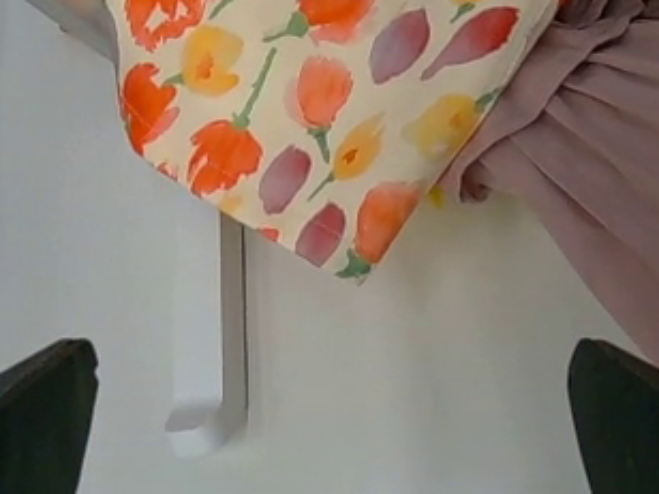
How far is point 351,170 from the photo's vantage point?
307 mm

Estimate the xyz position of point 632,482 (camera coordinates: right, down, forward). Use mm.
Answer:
(43, 34, 119)

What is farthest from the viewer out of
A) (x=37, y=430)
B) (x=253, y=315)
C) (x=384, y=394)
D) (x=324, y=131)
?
(x=253, y=315)

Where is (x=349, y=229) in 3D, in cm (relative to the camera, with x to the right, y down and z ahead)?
(0.7, -0.6, 30.0)

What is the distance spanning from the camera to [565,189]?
29.7 cm

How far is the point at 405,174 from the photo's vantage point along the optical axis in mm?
299

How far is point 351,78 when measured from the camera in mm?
320

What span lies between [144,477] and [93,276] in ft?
0.382

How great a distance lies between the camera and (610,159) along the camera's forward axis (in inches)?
11.57

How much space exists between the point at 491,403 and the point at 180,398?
0.476 ft

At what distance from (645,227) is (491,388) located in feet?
0.348

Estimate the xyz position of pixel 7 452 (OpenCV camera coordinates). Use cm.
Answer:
(-4.3, 2.7, 11.1)

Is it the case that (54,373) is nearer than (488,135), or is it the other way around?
(54,373)

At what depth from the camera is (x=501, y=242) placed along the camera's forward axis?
0.378m

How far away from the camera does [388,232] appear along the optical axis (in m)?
0.302

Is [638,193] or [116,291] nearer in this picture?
[638,193]

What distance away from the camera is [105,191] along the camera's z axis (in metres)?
0.480

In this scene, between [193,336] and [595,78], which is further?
[193,336]

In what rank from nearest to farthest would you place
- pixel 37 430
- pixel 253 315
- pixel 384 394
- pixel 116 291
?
1. pixel 37 430
2. pixel 384 394
3. pixel 253 315
4. pixel 116 291

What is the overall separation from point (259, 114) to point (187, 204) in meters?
0.114

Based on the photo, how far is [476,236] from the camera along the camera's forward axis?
0.384 meters

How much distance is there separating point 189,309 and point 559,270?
0.176 m

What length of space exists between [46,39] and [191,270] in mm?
219
